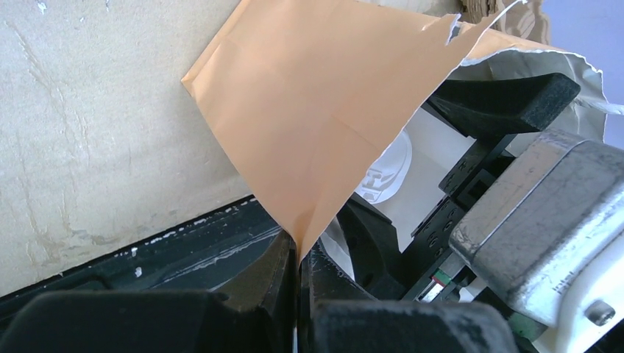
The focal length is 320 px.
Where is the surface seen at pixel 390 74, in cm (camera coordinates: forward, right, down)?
(13.9, 3.2, -4.6)

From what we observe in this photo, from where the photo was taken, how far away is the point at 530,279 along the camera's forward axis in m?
0.064

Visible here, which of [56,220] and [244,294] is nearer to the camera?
[244,294]

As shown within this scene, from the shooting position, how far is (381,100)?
134 millimetres

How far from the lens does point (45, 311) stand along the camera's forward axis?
0.032 m

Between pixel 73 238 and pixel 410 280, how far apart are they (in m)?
0.325

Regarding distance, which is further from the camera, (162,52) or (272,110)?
(162,52)

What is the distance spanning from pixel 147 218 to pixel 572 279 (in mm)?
362

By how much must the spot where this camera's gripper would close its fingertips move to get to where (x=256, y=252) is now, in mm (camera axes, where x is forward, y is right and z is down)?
(289, -76, 76)

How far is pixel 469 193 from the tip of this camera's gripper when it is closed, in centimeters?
9.5

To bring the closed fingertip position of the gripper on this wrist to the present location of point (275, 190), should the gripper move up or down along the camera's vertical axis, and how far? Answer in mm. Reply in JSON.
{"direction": "up", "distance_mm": 20}

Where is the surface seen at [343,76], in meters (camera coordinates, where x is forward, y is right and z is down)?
(0.155, 0.013, -0.051)

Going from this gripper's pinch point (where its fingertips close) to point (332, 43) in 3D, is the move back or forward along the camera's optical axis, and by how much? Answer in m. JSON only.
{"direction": "forward", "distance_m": 0.026}

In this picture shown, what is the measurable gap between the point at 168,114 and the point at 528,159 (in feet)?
0.992

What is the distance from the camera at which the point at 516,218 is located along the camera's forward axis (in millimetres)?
72

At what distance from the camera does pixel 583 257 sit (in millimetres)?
65

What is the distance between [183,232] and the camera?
0.368 metres

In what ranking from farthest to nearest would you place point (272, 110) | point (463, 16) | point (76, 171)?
point (463, 16) → point (76, 171) → point (272, 110)

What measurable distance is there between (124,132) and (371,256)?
0.255m

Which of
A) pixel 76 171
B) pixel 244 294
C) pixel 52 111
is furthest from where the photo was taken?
pixel 76 171

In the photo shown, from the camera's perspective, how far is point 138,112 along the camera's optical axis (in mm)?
288

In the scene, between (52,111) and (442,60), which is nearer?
(442,60)

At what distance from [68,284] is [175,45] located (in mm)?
265

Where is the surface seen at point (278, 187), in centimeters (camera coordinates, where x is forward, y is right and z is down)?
(15.0, -1.8, 0.4)

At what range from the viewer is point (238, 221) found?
0.403 m

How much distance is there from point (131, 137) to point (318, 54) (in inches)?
8.37

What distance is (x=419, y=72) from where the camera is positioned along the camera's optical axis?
0.424 feet
